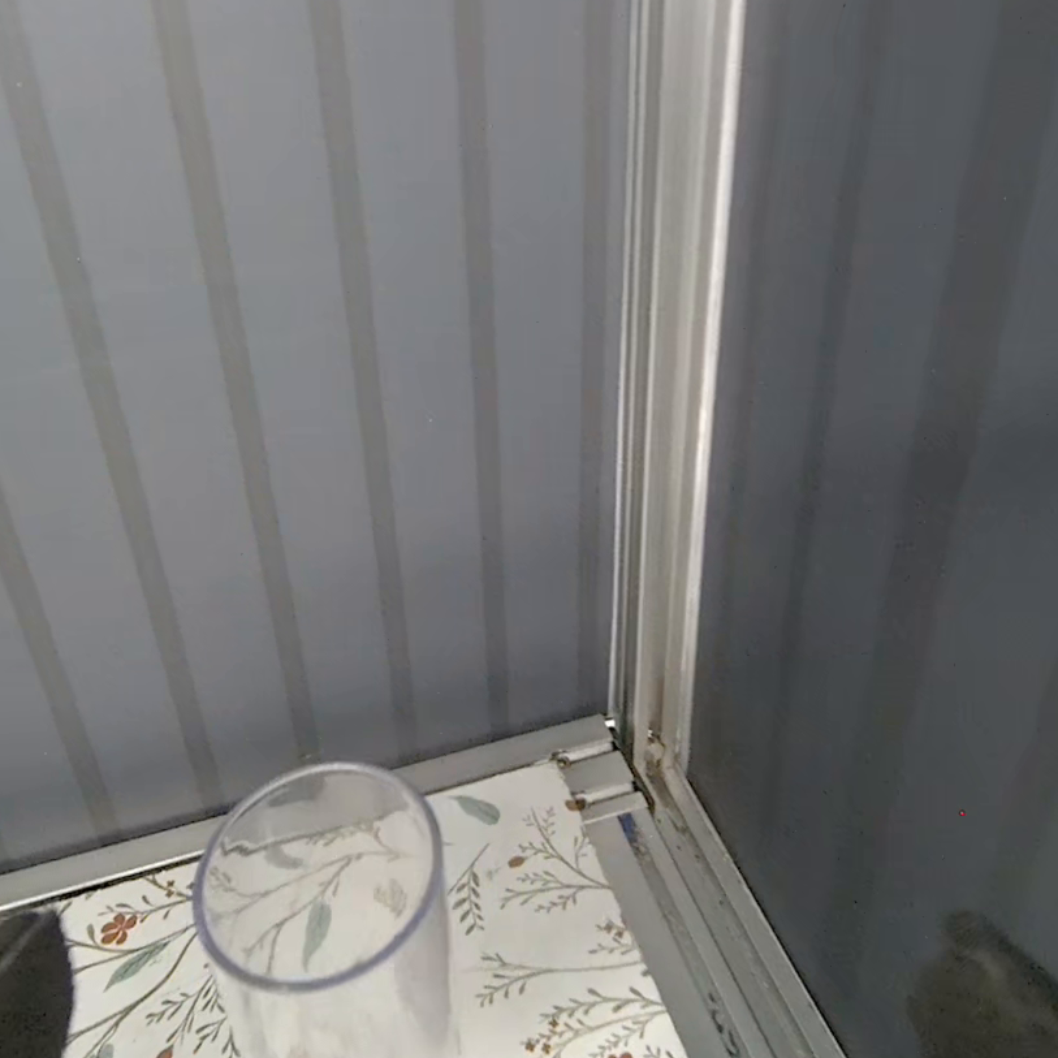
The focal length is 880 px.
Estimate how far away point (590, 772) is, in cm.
50.6
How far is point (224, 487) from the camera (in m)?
0.41
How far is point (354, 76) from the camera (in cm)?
34.9
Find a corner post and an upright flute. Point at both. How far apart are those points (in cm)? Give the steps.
Corner post: at (672, 311), depth ~ 40.8 cm
Upright flute: at (333, 988), depth ~ 15.4 cm
Offset in the image plane ~ 18.9 cm
Depth offset = 40.8 - 15.4 = 25.4 cm
Distance = sqrt(offset in the image plane**2 + depth offset**2) = sqrt(18.9**2 + 25.4**2) = 31.7 cm
